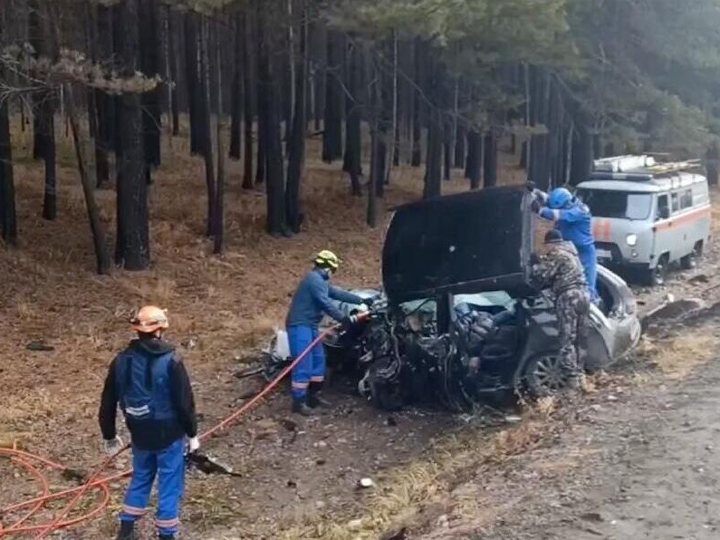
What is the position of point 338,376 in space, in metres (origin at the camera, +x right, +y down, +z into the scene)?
(-0.26, 1.30, 12.06)

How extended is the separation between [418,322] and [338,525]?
10.4 feet

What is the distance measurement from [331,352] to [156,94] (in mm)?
12898

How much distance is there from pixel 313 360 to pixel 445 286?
1.89 m

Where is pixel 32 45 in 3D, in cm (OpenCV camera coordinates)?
(-559, -382, 1700)

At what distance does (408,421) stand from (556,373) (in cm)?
172

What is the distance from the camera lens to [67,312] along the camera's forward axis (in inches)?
622

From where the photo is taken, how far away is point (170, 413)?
298 inches

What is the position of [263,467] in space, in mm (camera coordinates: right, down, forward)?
(-958, 1948, 9805)

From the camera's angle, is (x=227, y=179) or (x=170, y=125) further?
(x=170, y=125)

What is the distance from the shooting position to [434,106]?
23.2m

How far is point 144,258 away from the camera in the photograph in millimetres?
18218

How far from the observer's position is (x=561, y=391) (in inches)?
424

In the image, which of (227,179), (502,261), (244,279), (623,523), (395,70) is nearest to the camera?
(623,523)

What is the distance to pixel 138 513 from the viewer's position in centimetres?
783

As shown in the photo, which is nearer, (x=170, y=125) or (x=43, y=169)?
(x=43, y=169)

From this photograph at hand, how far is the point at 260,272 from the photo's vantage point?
19.4 m

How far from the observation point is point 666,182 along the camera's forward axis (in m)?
19.2

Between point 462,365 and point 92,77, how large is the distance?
7.78 metres

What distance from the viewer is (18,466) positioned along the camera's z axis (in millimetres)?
9741

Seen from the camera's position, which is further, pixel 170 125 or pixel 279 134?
pixel 170 125

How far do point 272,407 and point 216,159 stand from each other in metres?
18.6

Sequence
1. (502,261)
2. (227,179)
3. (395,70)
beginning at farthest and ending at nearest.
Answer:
(227,179)
(395,70)
(502,261)
